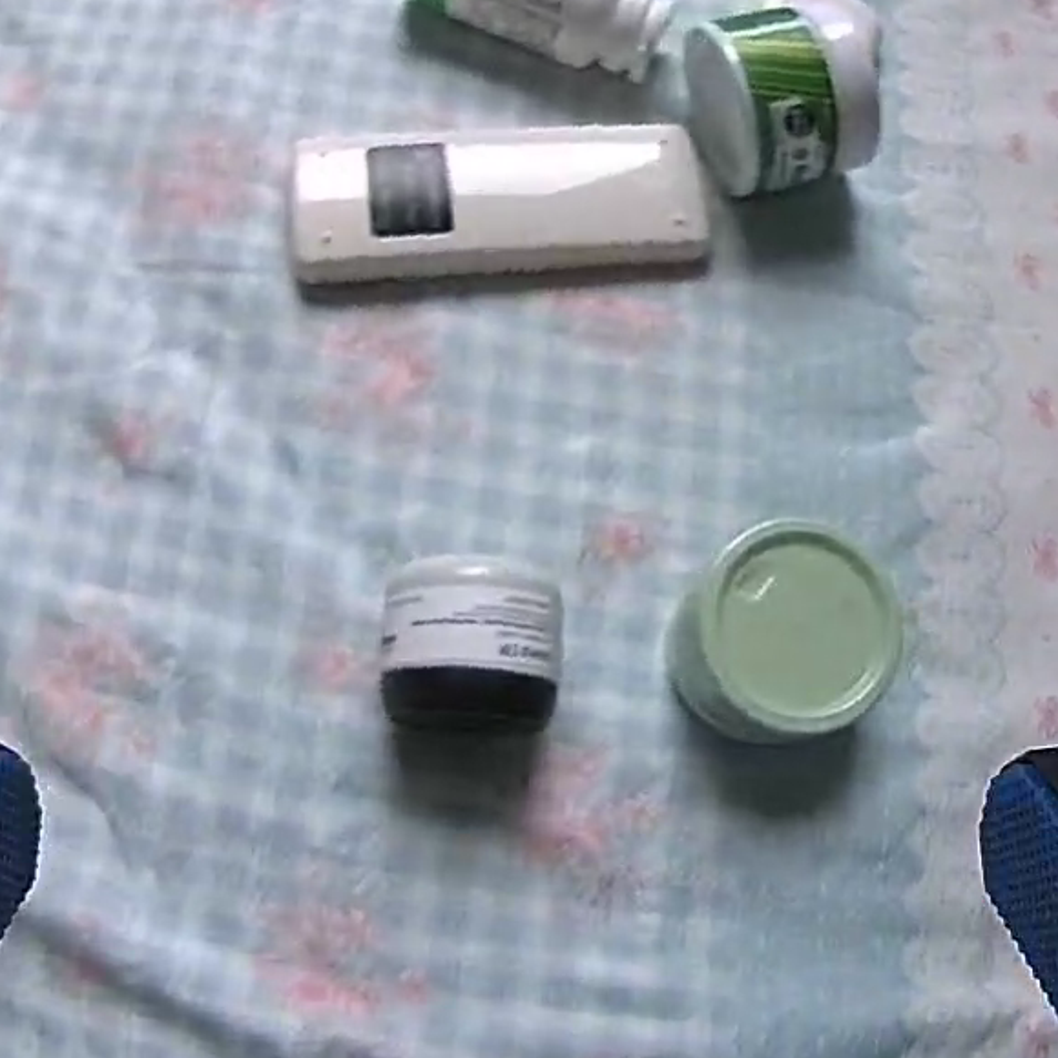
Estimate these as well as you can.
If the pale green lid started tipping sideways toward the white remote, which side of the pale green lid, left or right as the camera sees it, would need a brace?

left

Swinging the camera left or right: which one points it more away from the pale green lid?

left

